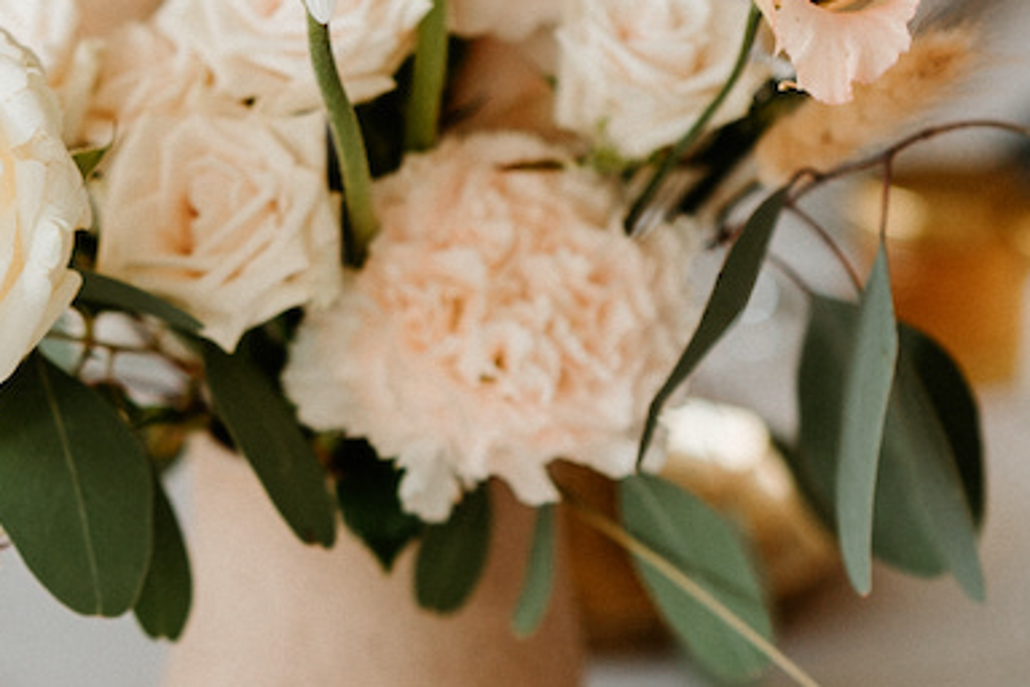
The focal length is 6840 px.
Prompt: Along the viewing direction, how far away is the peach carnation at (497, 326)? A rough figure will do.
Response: 134 centimeters

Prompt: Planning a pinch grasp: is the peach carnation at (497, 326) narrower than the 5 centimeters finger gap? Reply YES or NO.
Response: NO

